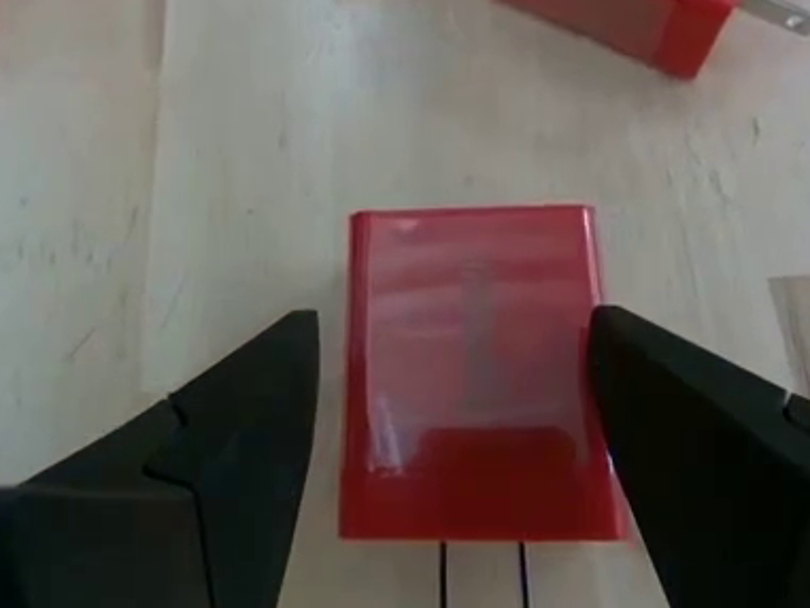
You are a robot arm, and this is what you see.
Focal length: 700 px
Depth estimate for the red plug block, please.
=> About 121mm from the camera.
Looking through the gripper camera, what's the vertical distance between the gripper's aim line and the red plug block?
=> That's 9mm down, gripper frame.
